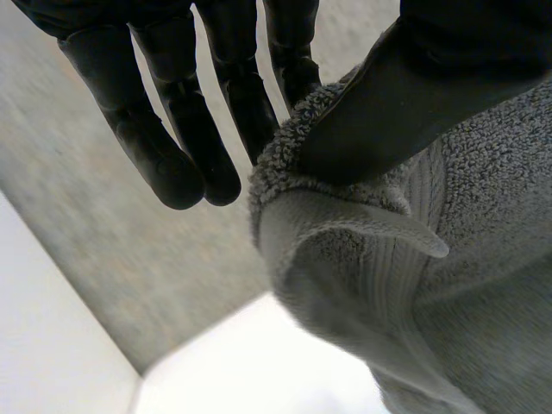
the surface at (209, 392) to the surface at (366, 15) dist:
803 millimetres.
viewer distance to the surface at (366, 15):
738 millimetres.
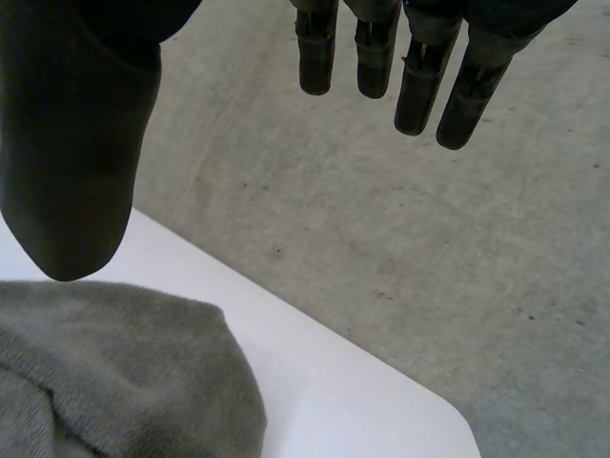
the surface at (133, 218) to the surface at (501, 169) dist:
643 millimetres.
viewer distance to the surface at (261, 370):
487 millimetres.
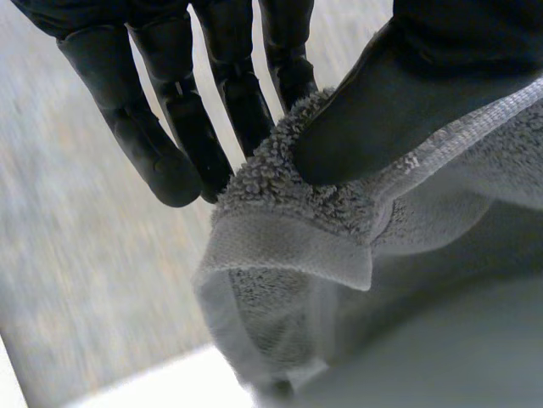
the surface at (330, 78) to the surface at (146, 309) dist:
521 millimetres.
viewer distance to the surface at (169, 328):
550 millimetres.
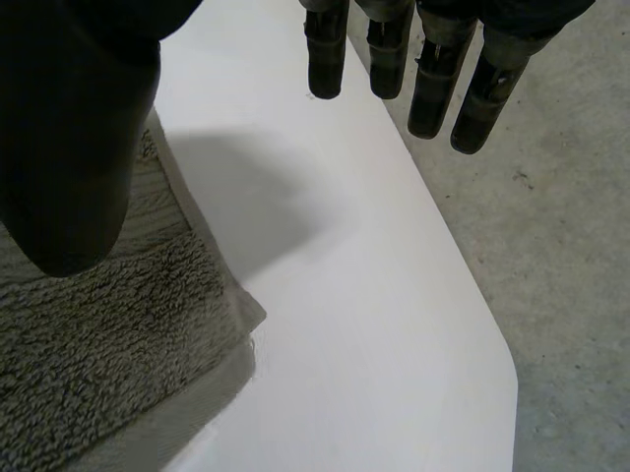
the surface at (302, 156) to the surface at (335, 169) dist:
41 millimetres.
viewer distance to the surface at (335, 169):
328 millimetres.
